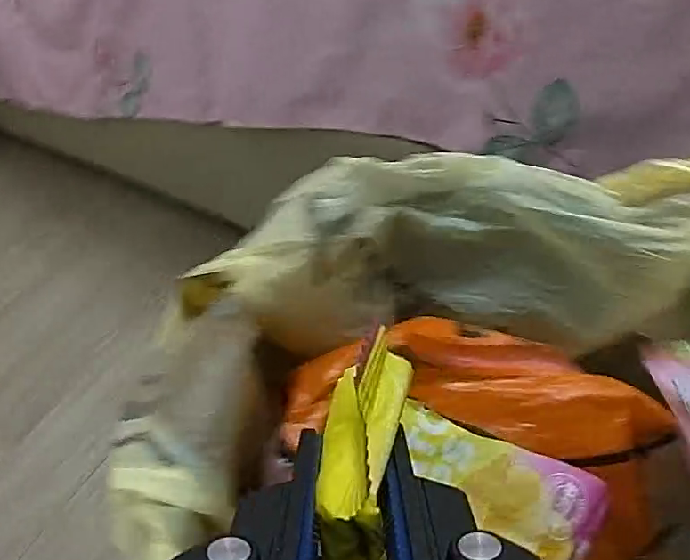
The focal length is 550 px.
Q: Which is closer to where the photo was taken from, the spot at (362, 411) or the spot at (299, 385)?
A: The spot at (362, 411).
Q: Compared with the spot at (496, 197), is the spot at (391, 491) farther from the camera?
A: No.
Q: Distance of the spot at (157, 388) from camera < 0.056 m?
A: No.
